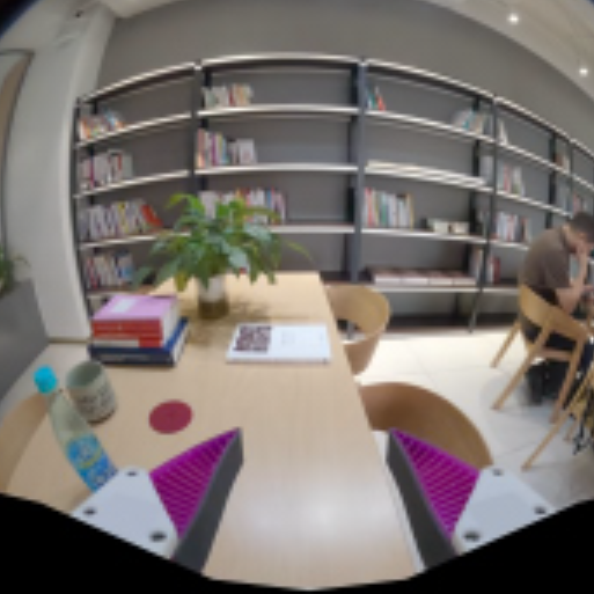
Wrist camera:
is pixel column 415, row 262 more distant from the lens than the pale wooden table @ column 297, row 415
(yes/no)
Yes.
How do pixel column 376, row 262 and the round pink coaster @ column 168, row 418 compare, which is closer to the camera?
The round pink coaster @ column 168, row 418.
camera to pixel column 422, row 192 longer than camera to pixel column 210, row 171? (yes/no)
Yes.
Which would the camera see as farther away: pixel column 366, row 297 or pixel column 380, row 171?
Pixel column 380, row 171.
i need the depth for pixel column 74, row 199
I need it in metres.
1.80 meters.
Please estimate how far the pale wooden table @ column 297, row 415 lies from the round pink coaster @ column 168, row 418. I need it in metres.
0.24 meters.
